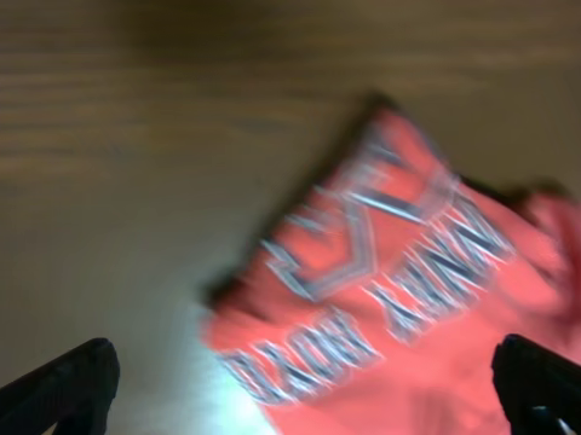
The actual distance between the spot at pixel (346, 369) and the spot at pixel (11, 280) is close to 222 mm.
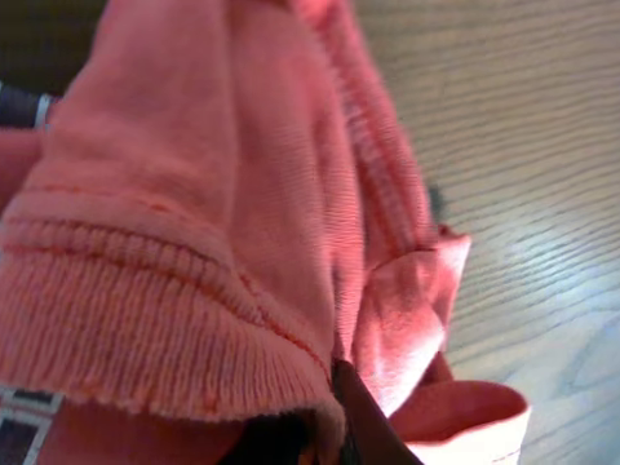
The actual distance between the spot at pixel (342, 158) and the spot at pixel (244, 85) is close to 37 mm.
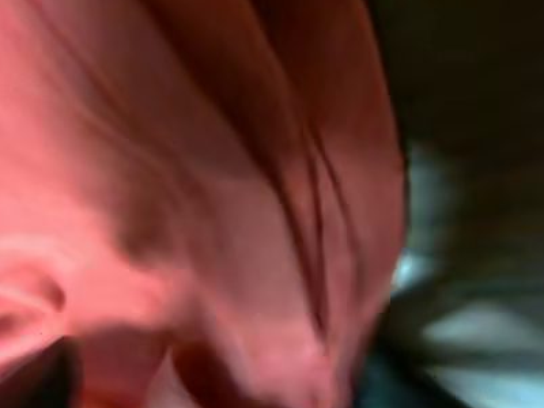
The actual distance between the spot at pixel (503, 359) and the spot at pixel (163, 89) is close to 80 mm.
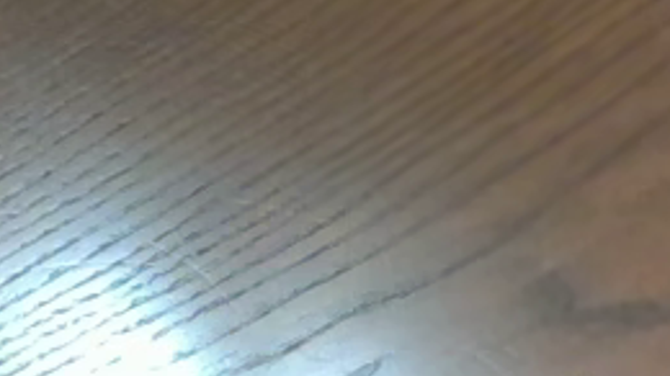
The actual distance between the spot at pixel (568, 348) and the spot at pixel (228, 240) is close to 110 mm.
